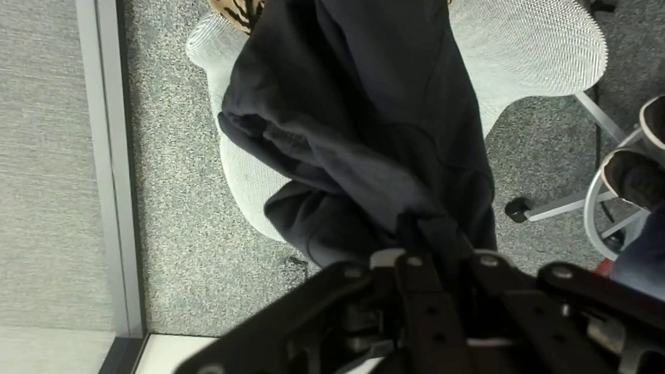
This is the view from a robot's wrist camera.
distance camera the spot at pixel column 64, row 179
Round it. about 1.26m
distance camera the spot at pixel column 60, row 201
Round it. about 1.30m
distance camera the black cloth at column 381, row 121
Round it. about 0.17m
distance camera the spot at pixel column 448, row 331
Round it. about 0.09m
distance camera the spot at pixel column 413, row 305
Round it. about 0.10m
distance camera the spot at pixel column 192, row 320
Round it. about 1.57m
